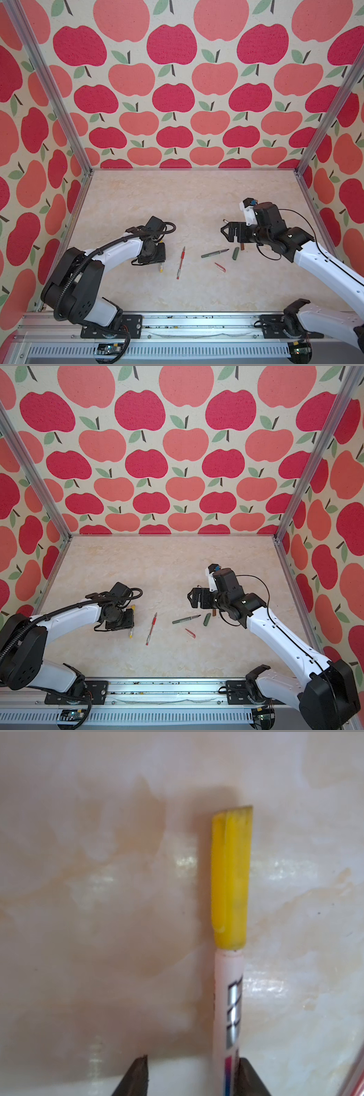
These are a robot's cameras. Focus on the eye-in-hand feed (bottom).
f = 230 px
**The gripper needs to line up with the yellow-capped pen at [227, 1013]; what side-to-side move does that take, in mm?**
13 to the right

